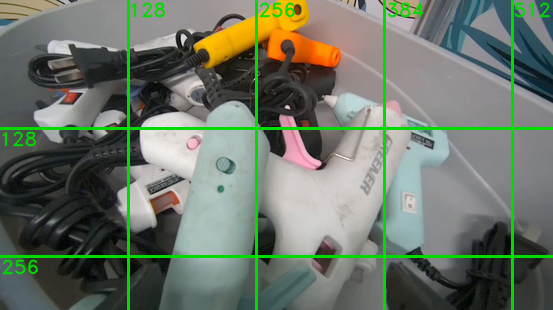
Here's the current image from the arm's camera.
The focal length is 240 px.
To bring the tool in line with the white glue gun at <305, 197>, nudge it right.
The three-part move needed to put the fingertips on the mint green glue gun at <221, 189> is 22 mm left, 27 mm up and 18 mm forward.
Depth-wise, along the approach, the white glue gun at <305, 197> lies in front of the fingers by 49 mm.
